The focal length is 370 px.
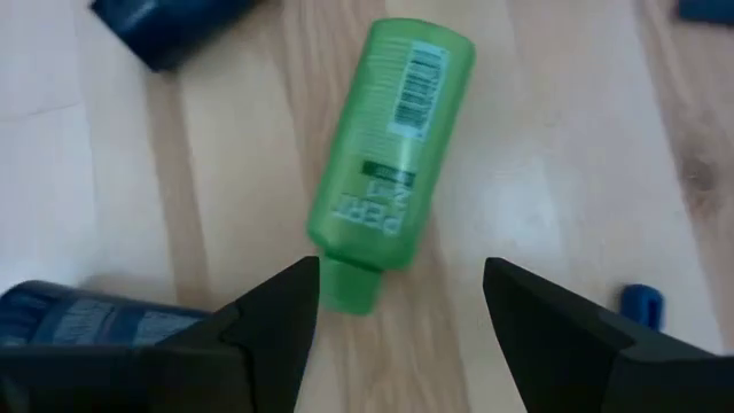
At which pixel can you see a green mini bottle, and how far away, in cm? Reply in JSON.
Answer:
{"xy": [387, 161], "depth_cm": 11.5}

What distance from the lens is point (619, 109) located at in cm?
13.4

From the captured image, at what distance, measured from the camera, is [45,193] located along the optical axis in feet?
0.512

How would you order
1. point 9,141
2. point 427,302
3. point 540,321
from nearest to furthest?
point 540,321 → point 427,302 → point 9,141

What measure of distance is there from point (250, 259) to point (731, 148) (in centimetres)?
17.9

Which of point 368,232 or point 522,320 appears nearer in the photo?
point 522,320

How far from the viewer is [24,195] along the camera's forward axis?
157 mm

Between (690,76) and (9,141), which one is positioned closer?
(690,76)

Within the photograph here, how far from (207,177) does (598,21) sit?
16.3 centimetres

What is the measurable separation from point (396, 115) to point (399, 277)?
0.193 feet

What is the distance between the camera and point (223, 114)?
15.1cm

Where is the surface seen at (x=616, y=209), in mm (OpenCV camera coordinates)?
(89, 0, 132)

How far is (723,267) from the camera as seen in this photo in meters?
0.126

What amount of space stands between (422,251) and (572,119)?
7.4 centimetres

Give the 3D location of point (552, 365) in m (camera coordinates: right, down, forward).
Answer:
(0.036, 0.031, 0.072)

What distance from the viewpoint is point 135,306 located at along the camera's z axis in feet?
0.410

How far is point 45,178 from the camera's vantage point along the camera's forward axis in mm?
157

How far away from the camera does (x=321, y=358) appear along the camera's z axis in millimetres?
138
